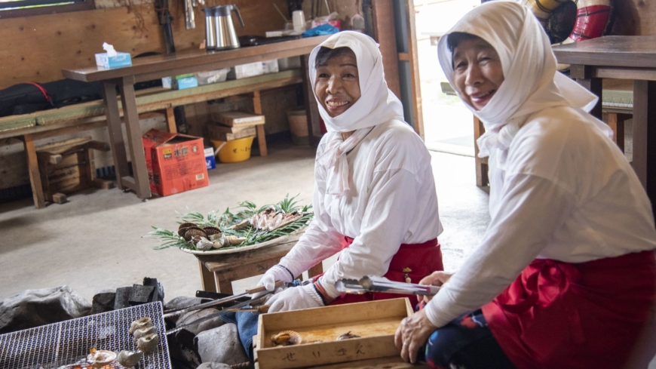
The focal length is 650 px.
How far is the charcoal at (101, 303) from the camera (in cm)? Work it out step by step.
Opposite edges: (91, 303), (114, 303)
Physical size ~ 9.4 cm
Size in pixels = 114 - 91 = 23 px
Distance from the camera = focal length * physical size / size in pixels = 650 * 9.4 / 23 = 265.7 cm
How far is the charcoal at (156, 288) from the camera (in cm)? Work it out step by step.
Opposite edges: (153, 277), (162, 303)
Physical size ~ 11.8 cm
Size in pixels = sqrt((162 - 153)**2 + (303 - 277)**2) = 28 px
Distance from the camera = focal length * physical size / size in pixels = 650 * 11.8 / 28 = 273.9 cm
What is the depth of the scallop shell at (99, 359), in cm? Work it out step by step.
Opposite edges: (87, 356), (115, 360)
Physical size ~ 8.9 cm
Size in pixels = sqrt((115 - 87)**2 + (360 - 356)**2) = 28 px
Distance from the camera = focal length * physical size / size in pixels = 650 * 8.9 / 28 = 206.6 cm
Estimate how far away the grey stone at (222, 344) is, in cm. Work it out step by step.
Opposite edges: (198, 355), (239, 341)
Physical size ~ 15.5 cm
Size in pixels = sqrt((239 - 198)**2 + (355 - 341)**2) = 43 px
Distance from the camera = focal length * physical size / size in pixels = 650 * 15.5 / 43 = 234.3 cm
